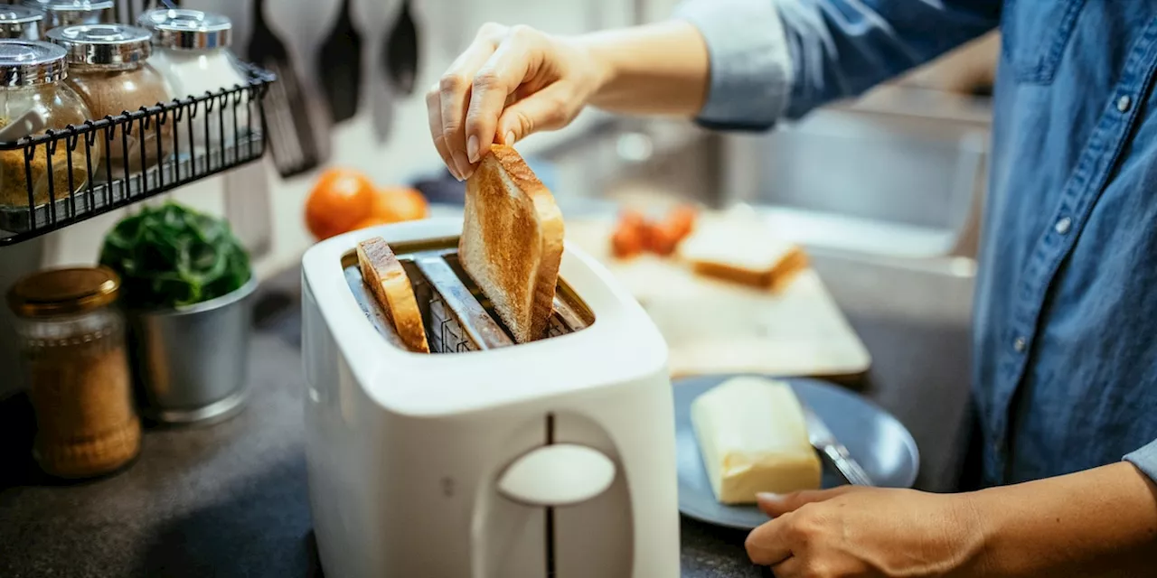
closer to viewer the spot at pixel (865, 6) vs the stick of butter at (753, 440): stick of butter at (753, 440)
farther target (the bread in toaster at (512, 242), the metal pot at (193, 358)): metal pot
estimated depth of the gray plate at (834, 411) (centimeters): 117.5
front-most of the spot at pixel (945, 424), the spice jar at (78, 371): spice jar at (78, 371)
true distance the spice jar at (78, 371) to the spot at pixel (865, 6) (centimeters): 69.1
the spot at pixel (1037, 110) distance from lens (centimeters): 112.0
